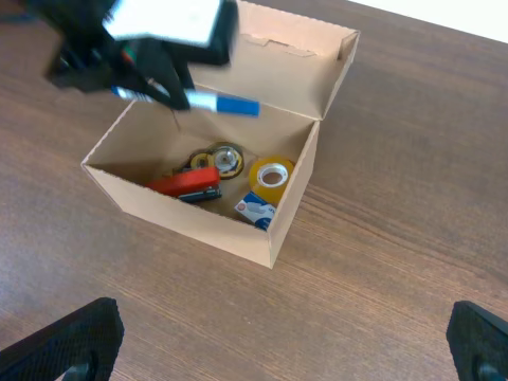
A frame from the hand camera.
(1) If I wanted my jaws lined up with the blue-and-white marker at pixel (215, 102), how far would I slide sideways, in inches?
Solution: Looks like 2.6 in to the left.
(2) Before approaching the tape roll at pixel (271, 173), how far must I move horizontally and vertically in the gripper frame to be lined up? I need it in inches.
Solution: It's 0.8 in to the left and 3.3 in down in the gripper's frame.
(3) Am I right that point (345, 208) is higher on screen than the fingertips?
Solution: Yes.
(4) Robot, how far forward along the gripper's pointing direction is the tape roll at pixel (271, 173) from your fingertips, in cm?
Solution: That'd be 31.8 cm.
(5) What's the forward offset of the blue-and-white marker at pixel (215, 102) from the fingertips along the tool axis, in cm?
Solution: 24.4 cm from the fingertips.
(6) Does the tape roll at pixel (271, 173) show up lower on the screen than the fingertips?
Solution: No.
